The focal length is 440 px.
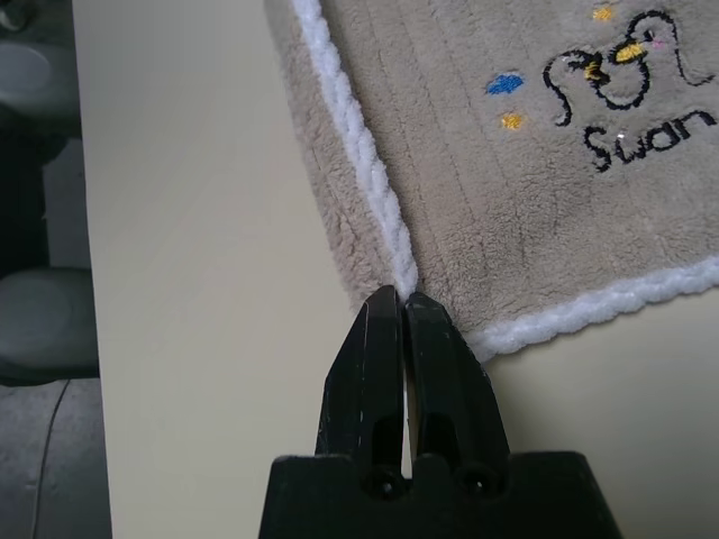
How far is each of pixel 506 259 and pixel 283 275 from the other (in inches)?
3.09

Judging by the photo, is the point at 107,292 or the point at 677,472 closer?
the point at 677,472

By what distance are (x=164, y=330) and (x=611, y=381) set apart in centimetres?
15.7

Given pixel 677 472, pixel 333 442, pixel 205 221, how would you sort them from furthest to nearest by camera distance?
pixel 205 221
pixel 677 472
pixel 333 442

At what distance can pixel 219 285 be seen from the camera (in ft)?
0.56

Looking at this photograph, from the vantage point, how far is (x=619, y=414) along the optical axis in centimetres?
13.4

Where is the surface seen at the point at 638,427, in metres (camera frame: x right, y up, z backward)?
(0.085, -0.047, -0.132)

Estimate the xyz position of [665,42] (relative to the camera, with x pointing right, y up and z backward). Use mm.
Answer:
(104, 77, -147)

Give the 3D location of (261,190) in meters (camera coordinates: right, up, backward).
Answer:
(-0.037, 0.032, -0.175)

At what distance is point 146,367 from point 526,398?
13.6 cm

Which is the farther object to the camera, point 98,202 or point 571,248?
point 98,202

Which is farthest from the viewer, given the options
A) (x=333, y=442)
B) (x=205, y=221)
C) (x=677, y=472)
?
(x=205, y=221)

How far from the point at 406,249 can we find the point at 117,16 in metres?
0.19

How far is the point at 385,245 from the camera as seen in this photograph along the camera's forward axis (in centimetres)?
14.3

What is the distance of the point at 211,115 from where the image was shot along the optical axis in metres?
0.19

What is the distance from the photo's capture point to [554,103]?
145mm

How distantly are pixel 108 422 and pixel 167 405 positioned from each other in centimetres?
2.6

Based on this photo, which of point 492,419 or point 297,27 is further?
point 297,27

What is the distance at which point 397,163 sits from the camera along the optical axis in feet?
0.50

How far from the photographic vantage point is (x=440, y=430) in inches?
3.19

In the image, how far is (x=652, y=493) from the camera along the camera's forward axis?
128mm

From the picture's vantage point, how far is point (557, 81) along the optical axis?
146 millimetres

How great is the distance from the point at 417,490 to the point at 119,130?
19.9 centimetres
